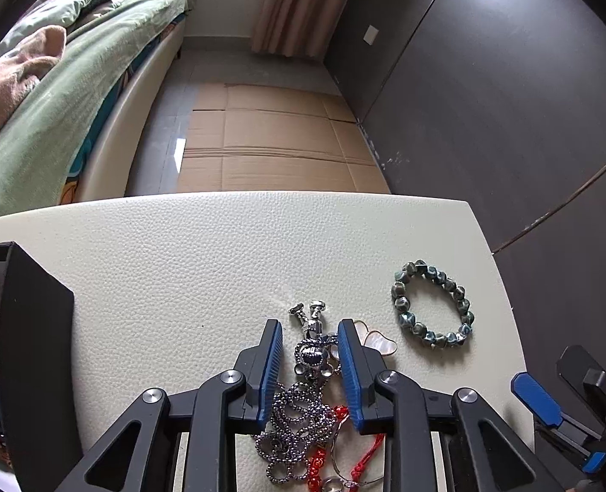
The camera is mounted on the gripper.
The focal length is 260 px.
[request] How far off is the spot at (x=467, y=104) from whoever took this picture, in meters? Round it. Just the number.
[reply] 0.52
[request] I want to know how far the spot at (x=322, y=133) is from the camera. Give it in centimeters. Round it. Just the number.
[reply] 95
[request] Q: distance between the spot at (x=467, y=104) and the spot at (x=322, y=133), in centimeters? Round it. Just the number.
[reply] 56
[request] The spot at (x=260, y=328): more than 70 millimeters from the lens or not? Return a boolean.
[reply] true
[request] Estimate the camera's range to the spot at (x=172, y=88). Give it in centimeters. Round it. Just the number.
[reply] 88
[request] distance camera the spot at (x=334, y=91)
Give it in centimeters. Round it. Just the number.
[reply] 116
